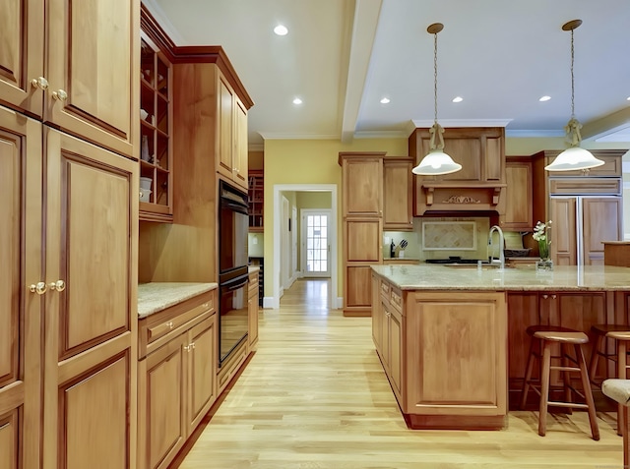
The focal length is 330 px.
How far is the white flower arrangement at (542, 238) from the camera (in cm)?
276.0
